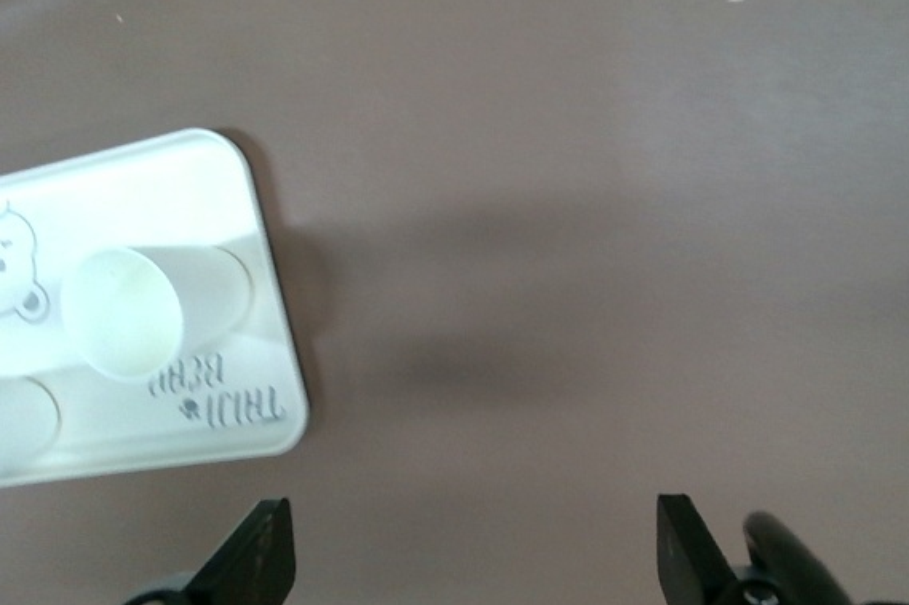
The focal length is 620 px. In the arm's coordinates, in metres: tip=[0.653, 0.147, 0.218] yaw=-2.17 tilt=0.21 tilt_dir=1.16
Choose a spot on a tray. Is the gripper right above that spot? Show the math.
Tray: pixel (210, 200)
Spot straight below the gripper: (568, 321)
Gap right in the image ≈ -0.235 m
Gap up in the image ≈ 0.077 m
Image right, in the arm's axes = (cos(yaw), sin(yaw)) = (cos(-2.17), sin(-2.17)) = (-0.564, -0.826)
Image up, in the arm's axes = (-sin(yaw), cos(yaw)) = (0.826, -0.564)
Move = gap right × image right + gap up × image up = -0.235 × (-0.564, -0.826) + 0.077 × (0.826, -0.564) = (0.196, 0.151) m
New position = tip + move = (0.653, 0.147) + (0.196, 0.151) = (0.849, 0.298) m
Length of the move = √(0.196² + 0.151²) = 0.247 m
Lined up (within 0.02 m)? 0.247 ≥ 0.02, so no
